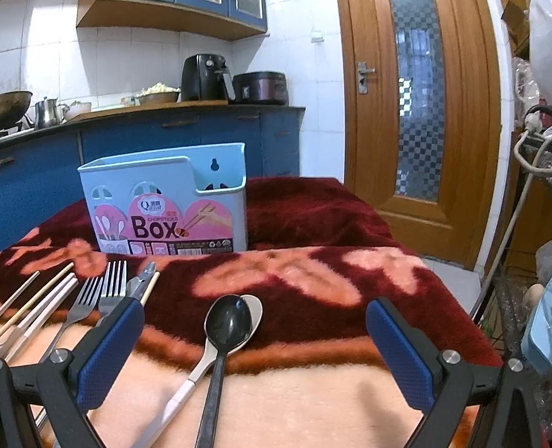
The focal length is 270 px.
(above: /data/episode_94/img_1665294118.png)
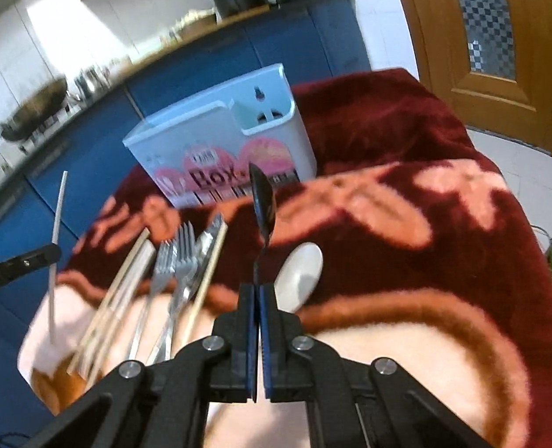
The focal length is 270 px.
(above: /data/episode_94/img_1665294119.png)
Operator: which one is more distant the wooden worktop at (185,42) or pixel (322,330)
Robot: It's the wooden worktop at (185,42).
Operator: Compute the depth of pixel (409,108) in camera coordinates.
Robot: About 27.7 cm from the camera.
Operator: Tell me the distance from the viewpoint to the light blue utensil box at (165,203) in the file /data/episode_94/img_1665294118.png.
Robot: That's 25.3 cm.
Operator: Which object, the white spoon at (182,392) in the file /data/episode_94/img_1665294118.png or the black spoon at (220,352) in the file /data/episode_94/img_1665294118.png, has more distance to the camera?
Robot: It would be the black spoon.
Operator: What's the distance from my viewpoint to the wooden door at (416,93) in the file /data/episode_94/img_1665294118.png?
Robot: It's 113.5 cm away.
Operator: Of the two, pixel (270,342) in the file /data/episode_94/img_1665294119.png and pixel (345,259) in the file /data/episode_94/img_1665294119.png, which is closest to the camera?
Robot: Looks like pixel (270,342) in the file /data/episode_94/img_1665294119.png.
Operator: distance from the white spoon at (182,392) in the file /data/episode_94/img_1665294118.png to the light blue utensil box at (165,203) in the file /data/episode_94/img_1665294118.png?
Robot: Looks like 18.5 cm.
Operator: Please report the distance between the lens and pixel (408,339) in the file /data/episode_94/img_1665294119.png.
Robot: About 12.8 cm from the camera.
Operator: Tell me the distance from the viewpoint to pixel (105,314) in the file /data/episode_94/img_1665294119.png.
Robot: It's roughly 22.6 cm from the lens.
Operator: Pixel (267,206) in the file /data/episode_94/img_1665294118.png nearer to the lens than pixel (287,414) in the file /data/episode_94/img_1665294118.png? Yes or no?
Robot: no
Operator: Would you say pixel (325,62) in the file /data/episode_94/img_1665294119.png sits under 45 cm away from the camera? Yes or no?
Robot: no
